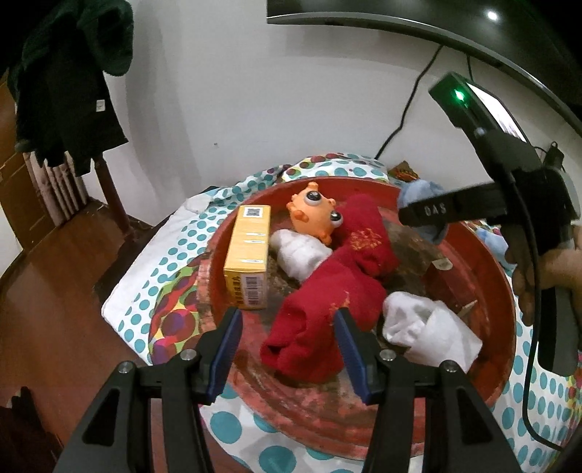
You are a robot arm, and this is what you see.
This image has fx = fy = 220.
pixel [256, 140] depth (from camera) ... 524 mm.
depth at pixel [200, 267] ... 173 mm.
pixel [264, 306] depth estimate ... 187 mm.
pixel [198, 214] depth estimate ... 561 mm.
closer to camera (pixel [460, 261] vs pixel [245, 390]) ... Pixel [245, 390].
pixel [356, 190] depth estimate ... 311 mm.
